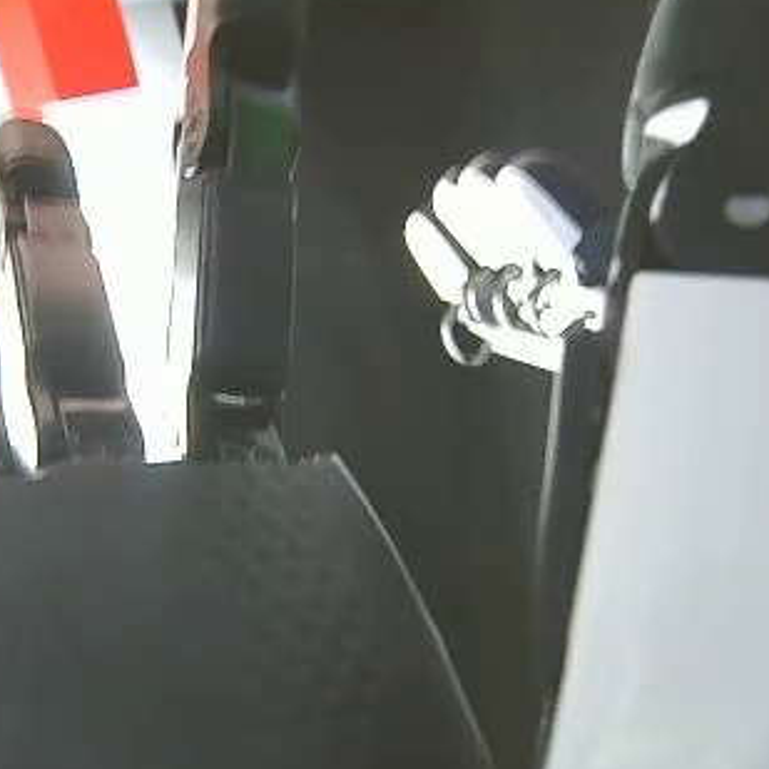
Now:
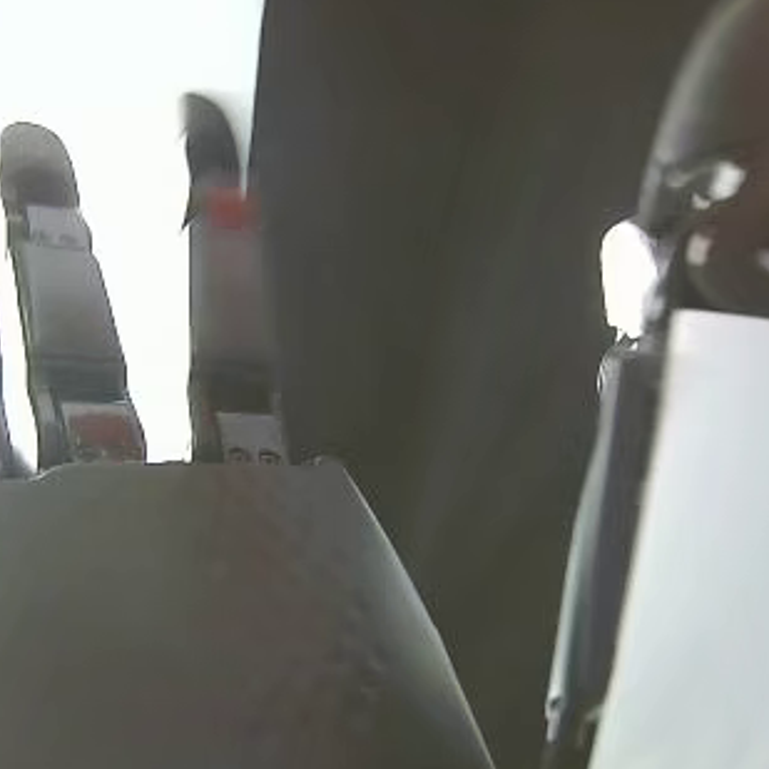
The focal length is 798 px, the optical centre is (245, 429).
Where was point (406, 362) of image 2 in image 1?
[471, 408]
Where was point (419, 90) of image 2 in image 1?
[394, 171]
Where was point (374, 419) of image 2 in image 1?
[459, 469]
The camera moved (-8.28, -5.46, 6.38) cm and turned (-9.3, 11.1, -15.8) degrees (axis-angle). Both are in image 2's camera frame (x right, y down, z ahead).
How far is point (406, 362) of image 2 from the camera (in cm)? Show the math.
In image 1: (471, 408)
Lens distortion: small
Corrected for the turn = (471, 408) rotated by (9.3, -11.1, 15.8) degrees = (329, 322)
Shift in x = 329 - 406 = -77 px
Pixels from centre = 329 - 245 = 84 px
Depth = (focal length · move right - pixels from centre · move ahead) / shift = (798 · (-8.28) - 84 · 6.38) / (-77) = (-6607.44 - 535.92) / (-77) = -7143.36 / (-77) = 92.8 cm
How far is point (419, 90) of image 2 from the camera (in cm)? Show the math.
In image 1: (394, 171)
Lens distortion: small
Corrected for the turn = (394, 171) rotated by (9.3, -11.1, 15.8) degrees = (329, 61)
Shift in x = 329 - 419 = -90 px
Pixels from centre = 329 - 245 = 84 px
Depth = (focal length · move right - pixels from centre · move ahead) / shift = (798 · (-8.28) - 84 · 6.38) / (-90) = (-6607.44 - 535.92) / (-90) = -7143.36 / (-90) = 79.4 cm
